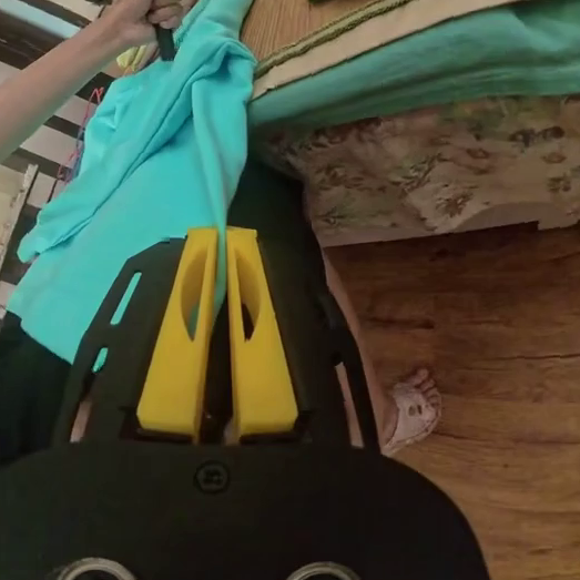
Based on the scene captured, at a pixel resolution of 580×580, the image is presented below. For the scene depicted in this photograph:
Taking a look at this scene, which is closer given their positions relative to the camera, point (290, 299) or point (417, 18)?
point (290, 299)

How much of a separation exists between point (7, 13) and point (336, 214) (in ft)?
11.719

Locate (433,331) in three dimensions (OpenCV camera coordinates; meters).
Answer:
(0.287, 0.087, 0.609)

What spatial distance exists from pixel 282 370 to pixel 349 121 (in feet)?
0.642

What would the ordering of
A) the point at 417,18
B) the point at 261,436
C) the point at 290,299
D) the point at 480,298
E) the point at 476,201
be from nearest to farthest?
the point at 261,436
the point at 290,299
the point at 417,18
the point at 476,201
the point at 480,298

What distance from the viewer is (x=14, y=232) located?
2.227 meters

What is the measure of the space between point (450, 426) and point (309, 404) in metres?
0.602

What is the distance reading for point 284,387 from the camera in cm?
7.2

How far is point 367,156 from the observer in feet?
0.829

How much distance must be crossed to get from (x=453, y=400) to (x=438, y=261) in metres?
0.273

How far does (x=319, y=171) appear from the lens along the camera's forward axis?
294 mm

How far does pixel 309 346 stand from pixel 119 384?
0.047 metres

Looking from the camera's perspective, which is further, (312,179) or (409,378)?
(409,378)

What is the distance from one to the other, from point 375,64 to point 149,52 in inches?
26.57

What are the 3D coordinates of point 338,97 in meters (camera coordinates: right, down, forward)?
(0.038, -0.122, 0.180)

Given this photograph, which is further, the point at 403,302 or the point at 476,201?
the point at 403,302

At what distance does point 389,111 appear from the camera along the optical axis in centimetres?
18.9

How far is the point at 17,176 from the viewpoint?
2.258 m

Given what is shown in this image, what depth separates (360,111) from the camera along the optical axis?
19.3 centimetres

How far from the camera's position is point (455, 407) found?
0.541 metres

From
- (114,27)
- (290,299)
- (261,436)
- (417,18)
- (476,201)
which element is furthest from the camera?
(476,201)

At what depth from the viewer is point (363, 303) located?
0.721m

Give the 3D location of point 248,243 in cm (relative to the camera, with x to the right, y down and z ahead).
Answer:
(-1.4, -1.6, 10.7)
